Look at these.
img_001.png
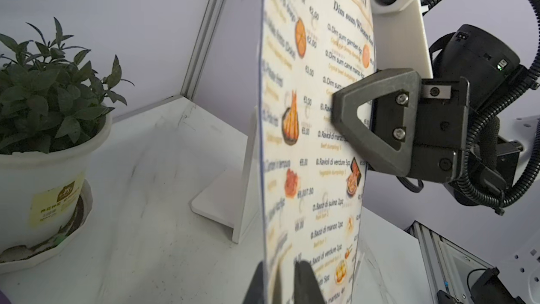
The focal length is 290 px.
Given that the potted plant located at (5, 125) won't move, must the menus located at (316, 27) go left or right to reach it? left
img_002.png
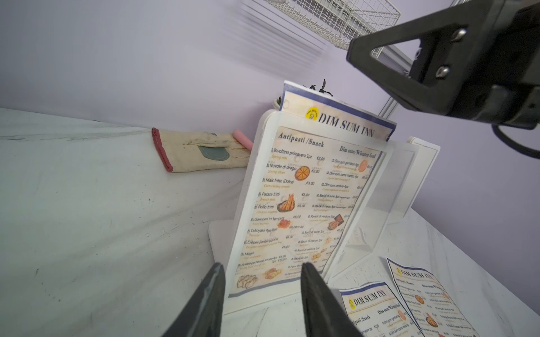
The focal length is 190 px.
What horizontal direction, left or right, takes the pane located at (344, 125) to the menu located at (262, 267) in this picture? left
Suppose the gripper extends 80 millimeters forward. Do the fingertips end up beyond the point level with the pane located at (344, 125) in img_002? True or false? false
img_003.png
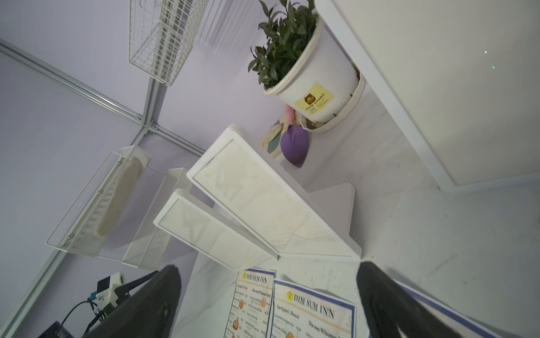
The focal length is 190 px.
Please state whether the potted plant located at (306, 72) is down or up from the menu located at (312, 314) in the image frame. up
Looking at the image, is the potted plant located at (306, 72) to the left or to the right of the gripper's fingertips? right
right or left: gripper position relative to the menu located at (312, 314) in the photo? left
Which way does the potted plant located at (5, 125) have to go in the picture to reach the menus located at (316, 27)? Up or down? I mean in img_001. up
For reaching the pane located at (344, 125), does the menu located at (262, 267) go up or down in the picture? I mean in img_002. up
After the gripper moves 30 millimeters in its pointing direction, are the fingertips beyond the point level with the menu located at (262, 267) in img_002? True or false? false
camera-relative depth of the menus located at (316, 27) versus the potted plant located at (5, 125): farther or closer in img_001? closer
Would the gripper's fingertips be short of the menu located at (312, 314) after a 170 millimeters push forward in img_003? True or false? false
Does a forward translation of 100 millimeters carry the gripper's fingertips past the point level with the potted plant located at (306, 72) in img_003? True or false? false
